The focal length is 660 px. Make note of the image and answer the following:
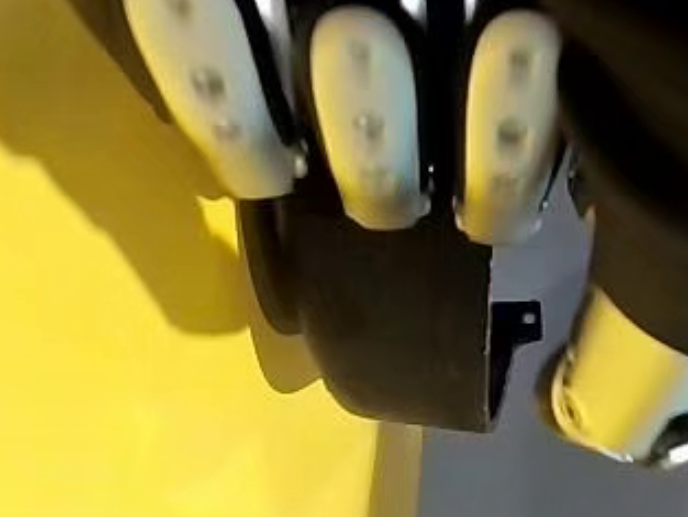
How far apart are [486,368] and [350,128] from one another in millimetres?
67

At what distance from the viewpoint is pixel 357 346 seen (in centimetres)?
14.7

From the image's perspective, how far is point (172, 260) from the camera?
0.151m

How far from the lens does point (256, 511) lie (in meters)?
0.194

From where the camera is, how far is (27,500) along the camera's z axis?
12.6cm

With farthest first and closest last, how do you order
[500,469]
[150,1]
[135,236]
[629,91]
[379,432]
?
[500,469]
[379,432]
[135,236]
[150,1]
[629,91]

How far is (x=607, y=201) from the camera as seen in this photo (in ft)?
0.242

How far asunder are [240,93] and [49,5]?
33 millimetres

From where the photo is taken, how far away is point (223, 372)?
6.62 inches

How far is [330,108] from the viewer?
104 millimetres

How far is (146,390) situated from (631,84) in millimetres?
119

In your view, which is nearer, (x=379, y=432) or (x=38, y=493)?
(x=38, y=493)

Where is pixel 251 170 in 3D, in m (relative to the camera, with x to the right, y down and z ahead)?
(-0.014, -0.014, 0.115)

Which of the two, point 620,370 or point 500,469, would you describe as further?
point 500,469

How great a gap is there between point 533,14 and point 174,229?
0.092 metres

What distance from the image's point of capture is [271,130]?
0.111 metres

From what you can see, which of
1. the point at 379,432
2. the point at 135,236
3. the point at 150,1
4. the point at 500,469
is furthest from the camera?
the point at 500,469

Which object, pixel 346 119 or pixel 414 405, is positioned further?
pixel 414 405

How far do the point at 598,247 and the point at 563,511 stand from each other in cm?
60.8

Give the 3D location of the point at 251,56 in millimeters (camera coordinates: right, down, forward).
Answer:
(-12, -28, 101)

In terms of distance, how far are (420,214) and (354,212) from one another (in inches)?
0.47

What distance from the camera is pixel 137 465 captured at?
15.0cm

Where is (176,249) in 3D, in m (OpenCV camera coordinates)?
(-0.034, -0.001, 0.151)
